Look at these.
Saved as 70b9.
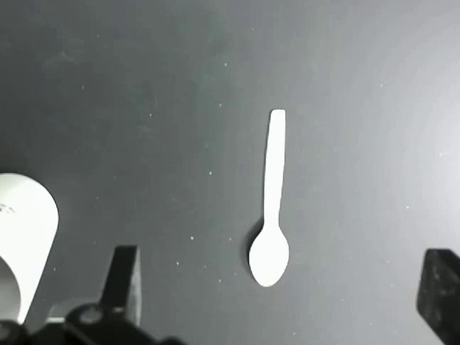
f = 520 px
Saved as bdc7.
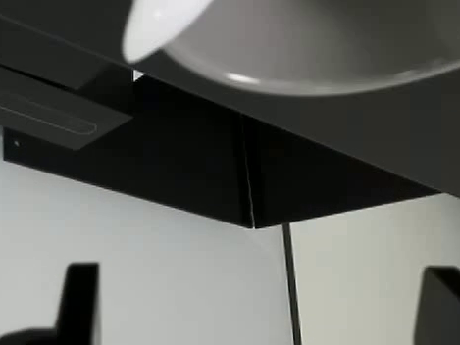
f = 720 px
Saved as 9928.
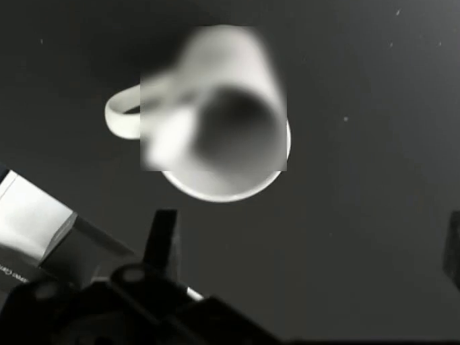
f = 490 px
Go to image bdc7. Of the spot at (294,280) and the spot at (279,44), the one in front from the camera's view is the spot at (279,44).
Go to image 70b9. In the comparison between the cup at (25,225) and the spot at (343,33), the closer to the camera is the cup at (25,225).
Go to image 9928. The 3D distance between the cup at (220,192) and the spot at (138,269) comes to 0.214 m.
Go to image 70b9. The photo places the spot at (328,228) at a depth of 0.425 m.
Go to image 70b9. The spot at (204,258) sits 0.421 m from the camera.
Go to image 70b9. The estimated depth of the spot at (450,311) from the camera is 0.146 m.
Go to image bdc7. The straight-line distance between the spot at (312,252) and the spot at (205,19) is 1.080 m.
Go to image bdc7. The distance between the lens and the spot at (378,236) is 1.396 m.
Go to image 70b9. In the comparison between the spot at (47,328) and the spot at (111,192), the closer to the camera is the spot at (47,328).
